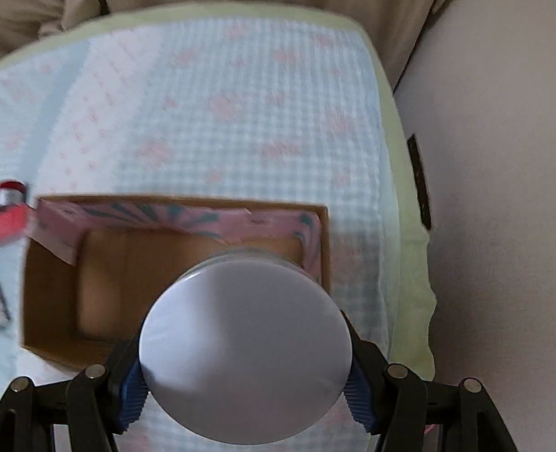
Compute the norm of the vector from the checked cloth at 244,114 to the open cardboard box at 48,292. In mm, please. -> 348 millimetres
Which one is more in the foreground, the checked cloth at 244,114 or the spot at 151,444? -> the spot at 151,444
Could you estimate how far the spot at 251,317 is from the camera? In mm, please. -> 86 millimetres
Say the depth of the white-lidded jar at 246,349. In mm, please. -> 84 millimetres
